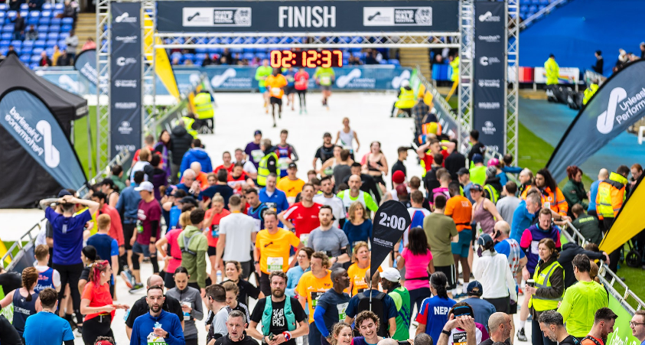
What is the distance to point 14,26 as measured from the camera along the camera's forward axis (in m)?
39.4

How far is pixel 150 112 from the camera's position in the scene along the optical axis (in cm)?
2571

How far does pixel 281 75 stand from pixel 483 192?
13304 millimetres

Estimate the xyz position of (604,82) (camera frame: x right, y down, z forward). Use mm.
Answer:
(4943, -1581, 14684)

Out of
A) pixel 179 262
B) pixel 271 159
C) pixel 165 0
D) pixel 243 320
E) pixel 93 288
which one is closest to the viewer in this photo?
pixel 243 320

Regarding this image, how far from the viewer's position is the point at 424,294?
9783 mm

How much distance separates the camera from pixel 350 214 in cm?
1149

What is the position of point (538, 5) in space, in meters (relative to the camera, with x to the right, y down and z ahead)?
(10.18, -7.87, 39.56)

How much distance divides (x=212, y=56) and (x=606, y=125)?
2452 cm

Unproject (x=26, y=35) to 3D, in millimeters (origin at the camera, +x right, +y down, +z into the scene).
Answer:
(-13736, -6353, 38847)

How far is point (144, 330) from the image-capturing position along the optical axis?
7625 mm

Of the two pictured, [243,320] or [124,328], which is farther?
[124,328]

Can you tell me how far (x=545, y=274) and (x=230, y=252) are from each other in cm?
410

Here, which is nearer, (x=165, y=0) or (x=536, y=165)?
(x=165, y=0)

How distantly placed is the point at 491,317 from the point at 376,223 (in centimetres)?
161

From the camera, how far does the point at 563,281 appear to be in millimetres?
9091

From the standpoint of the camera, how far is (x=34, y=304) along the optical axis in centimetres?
875

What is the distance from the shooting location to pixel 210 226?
38.2 feet

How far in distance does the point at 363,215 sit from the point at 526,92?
2518 cm

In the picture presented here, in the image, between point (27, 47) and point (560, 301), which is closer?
point (560, 301)

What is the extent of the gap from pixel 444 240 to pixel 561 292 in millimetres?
2090

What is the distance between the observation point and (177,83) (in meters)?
26.9

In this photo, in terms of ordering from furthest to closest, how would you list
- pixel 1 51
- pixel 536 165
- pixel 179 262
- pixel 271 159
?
pixel 1 51 → pixel 536 165 → pixel 271 159 → pixel 179 262
